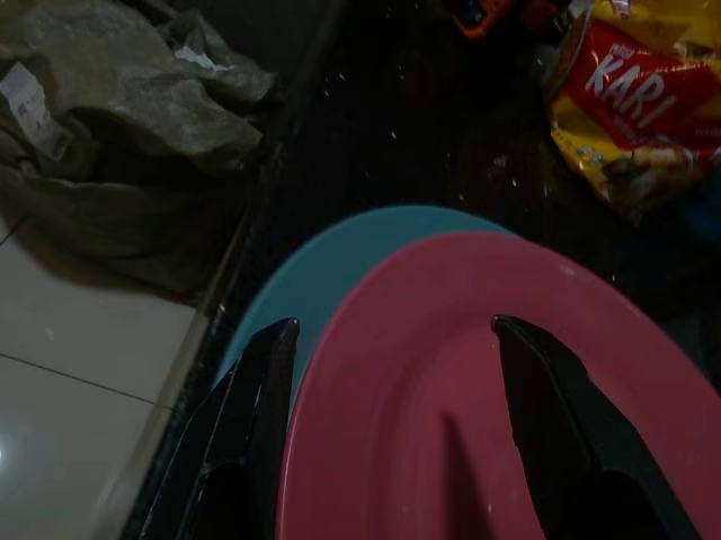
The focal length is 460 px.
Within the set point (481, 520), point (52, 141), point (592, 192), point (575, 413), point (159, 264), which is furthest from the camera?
point (159, 264)

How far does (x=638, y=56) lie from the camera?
1.037ft

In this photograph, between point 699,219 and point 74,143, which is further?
point 74,143

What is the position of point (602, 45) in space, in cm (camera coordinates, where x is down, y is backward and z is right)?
(-16.1, -33.5, 17.9)

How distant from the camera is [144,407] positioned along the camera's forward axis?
82.7 cm

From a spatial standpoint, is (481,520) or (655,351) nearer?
(481,520)

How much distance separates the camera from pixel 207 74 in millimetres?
741

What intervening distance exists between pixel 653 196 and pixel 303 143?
0.911 feet

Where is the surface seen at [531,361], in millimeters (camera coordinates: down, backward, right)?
(20, -92, 35)

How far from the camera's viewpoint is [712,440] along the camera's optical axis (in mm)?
177

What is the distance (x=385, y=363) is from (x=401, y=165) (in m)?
0.128

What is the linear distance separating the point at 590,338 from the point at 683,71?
21.7 cm

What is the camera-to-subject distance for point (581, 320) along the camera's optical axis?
7.73 inches

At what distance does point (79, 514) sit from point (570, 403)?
87.1cm

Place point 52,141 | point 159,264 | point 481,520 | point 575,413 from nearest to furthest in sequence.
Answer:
point 575,413 < point 481,520 < point 52,141 < point 159,264

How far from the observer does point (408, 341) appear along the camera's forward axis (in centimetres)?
14.2

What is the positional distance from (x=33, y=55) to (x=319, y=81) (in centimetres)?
61.8

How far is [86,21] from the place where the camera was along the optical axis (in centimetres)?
65.4

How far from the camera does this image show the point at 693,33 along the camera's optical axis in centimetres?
30.1

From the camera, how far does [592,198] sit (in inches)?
13.54

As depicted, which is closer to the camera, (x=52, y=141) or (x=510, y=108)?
(x=510, y=108)

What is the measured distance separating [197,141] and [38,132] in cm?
22.2

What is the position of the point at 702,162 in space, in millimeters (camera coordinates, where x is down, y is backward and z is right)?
(-68, -311, 235)
